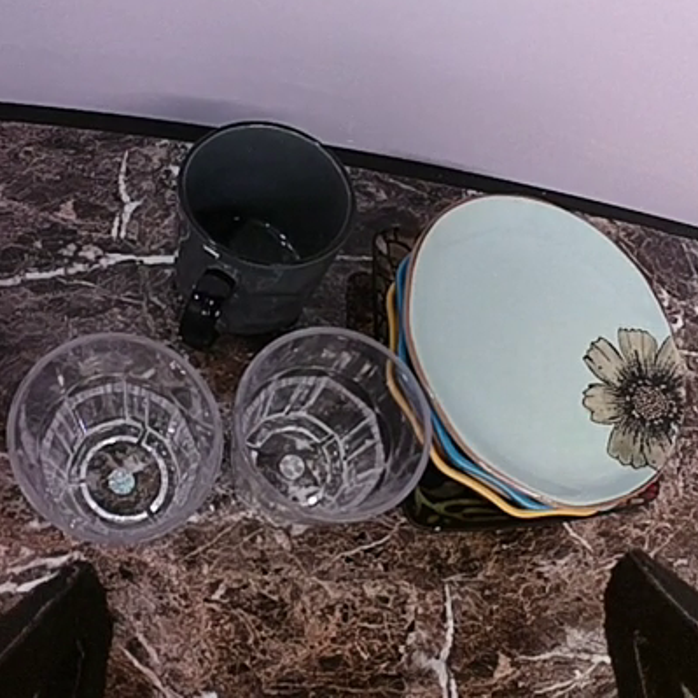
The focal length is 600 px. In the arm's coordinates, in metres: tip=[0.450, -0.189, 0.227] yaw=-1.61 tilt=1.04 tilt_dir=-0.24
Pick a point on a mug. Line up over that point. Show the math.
Mug: pixel (265, 198)
Going straight down, the gripper lands at: (217, 616)
Error right in the picture ≈ 0.003 m
Error up in the picture ≈ 0.227 m
Picture right, in the arm's axes = (cos(yaw), sin(yaw)) = (cos(-1.61), sin(-1.61)) = (-0.039, -0.999)
Picture up, in the arm's axes = (-sin(yaw), cos(yaw)) = (0.999, -0.039)
Move = error right · picture right + error up · picture up = 0.003 · (-0.039, -0.999) + 0.227 · (0.999, -0.039) = (0.227, -0.012) m
Target = tip + move = (0.450, -0.189) + (0.227, -0.012) = (0.677, -0.201) m
Length of the move = √(0.227² + (-0.012)²) = 0.227 m
Already lined up (within 0.02 m)? 0.227 ≥ 0.02, so no
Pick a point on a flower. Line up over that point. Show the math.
Flower: pixel (637, 396)
Going straight down, the gripper lands at: (217, 616)
Error right in the picture ≈ 0.237 m
Error up in the picture ≈ 0.119 m
Picture right, in the arm's axes = (cos(yaw), sin(yaw)) = (cos(-1.61), sin(-1.61)) = (-0.039, -0.999)
Picture up, in the arm's axes = (-sin(yaw), cos(yaw)) = (0.999, -0.039)
Move = error right · picture right + error up · picture up = 0.237 · (-0.039, -0.999) + 0.119 · (0.999, -0.039) = (0.110, -0.241) m
Target = tip + move = (0.450, -0.189) + (0.110, -0.241) = (0.560, -0.430) m
Length of the move = √(0.110² + (-0.241)²) = 0.265 m
Already lined up (within 0.02 m)? 0.265 ≥ 0.02, so no
